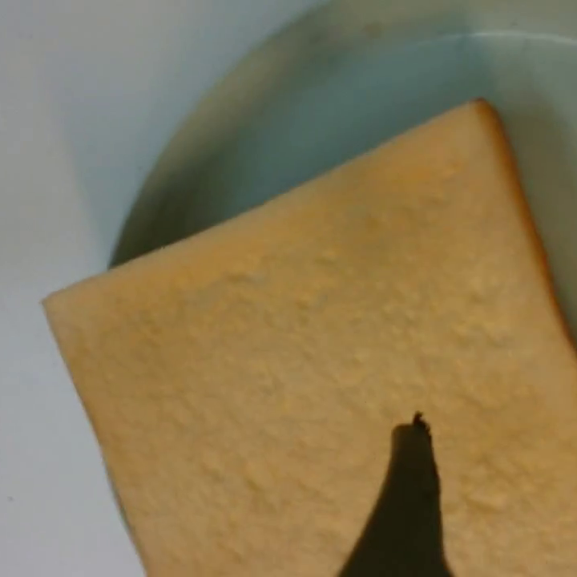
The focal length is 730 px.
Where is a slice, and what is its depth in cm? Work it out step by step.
Position in the image: (352, 311)
Opposite edges: (128, 523), (568, 340)
Size in the image = sqrt((568 - 128)^2 + (523 - 340)^2) = 477 px
Physical size ≈ 12.2 cm
Depth = focal length * physical size / size in the image = 730 * 12.2 / 477 = 18.7 cm
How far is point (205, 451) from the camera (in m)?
0.19
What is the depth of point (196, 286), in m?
0.19
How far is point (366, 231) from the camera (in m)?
0.18
